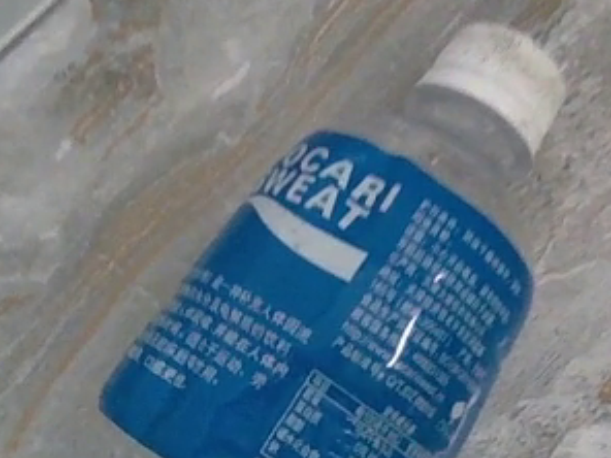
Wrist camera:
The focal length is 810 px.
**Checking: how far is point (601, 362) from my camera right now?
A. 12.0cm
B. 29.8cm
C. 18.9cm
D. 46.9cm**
C

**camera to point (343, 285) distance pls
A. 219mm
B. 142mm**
B

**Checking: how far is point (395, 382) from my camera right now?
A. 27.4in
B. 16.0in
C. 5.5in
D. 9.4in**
C

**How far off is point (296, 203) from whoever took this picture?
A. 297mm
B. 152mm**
B

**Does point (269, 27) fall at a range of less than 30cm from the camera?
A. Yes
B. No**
A

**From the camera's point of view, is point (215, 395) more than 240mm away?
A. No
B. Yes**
A

